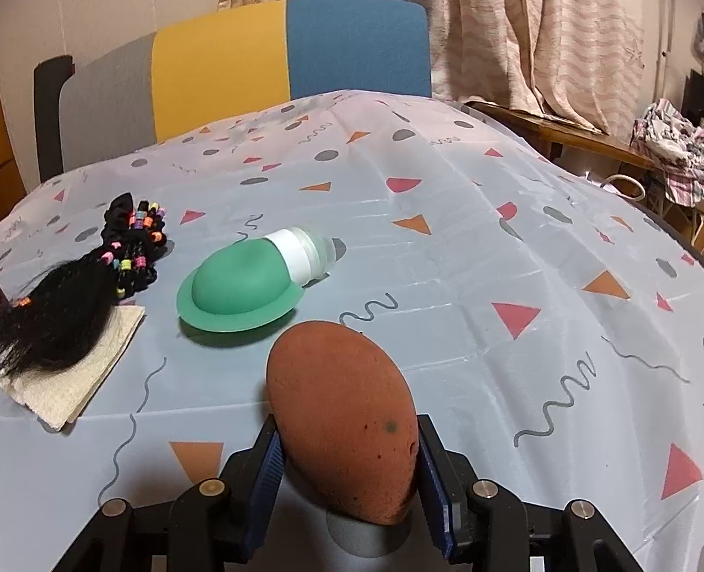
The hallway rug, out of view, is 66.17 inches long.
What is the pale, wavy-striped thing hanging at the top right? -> A curtain
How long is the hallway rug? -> The hallway rug is 66.17 inches long.
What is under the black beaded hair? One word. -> Cloth
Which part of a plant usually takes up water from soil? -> The roots
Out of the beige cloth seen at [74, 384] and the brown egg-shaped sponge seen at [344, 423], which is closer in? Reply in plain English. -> Weighing the beige cloth seen at [74, 384] against the brown egg-shaped sponge seen at [344, 423] for camera distance, the nearer is the brown egg-shaped sponge.
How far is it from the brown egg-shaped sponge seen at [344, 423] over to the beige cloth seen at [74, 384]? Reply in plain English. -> The distance from the brown egg-shaped sponge seen at [344, 423] to the beige cloth seen at [74, 384] is 14.2 cm.
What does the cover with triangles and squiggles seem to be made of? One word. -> Plastic
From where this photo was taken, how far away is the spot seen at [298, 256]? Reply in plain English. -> The distance between the lens and the spot seen at [298, 256] is 18.2 cm.
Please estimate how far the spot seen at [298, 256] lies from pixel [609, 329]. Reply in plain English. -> As the crow flies, the spot seen at [298, 256] to pixel [609, 329] is 19.2 cm.
